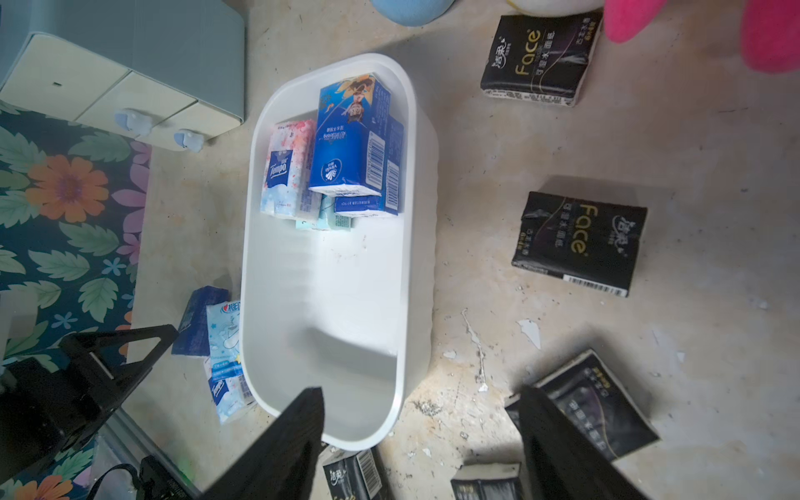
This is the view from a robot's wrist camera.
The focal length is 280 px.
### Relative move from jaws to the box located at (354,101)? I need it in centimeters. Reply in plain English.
3.9 cm left, 8.5 cm up and 15.1 cm forward, relative to the hand.

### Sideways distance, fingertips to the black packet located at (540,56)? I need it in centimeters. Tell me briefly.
Approximately 8.0 cm right.

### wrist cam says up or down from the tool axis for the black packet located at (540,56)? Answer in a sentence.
It has to go up to point at the black packet located at (540,56).

